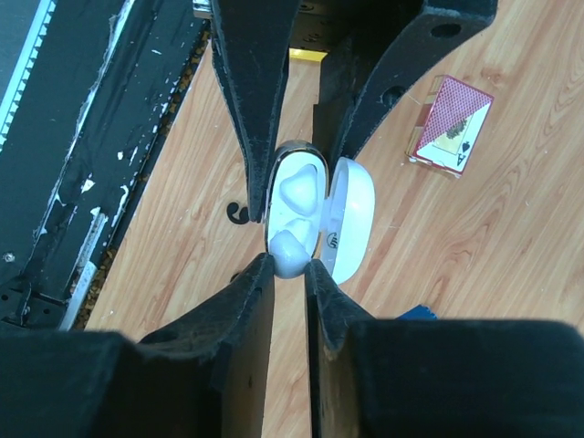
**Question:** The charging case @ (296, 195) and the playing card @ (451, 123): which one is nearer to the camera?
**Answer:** charging case

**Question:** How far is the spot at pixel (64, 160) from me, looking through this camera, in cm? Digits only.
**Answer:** 37.9

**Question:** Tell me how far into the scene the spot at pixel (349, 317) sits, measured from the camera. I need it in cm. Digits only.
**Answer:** 8.7

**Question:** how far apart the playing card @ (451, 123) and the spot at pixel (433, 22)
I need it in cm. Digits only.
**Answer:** 34.2

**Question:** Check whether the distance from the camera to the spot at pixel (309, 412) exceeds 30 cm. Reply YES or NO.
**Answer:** YES.

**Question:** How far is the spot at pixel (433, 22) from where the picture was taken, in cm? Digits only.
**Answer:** 9.8

